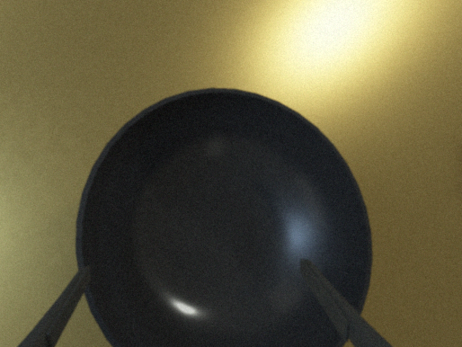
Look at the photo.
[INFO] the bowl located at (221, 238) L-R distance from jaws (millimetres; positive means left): -21
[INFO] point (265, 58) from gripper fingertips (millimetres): 218
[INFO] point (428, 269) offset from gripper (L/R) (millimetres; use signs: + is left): -186
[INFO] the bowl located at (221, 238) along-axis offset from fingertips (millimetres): 112
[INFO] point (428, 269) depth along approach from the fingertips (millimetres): 135
